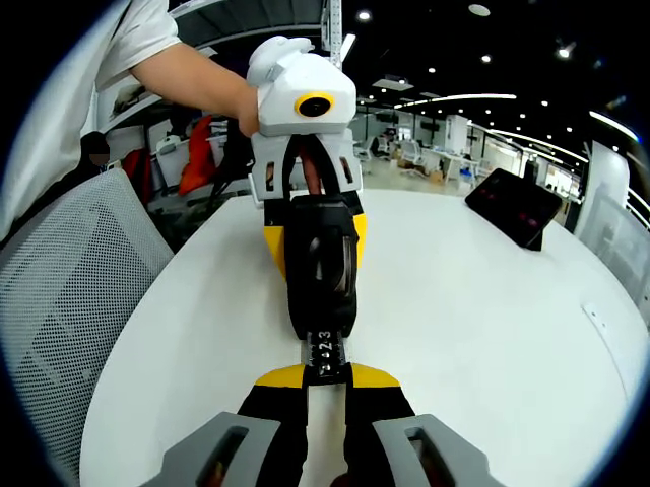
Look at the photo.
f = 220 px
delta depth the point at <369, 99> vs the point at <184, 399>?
4361 mm
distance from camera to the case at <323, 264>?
120 mm
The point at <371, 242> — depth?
271 mm
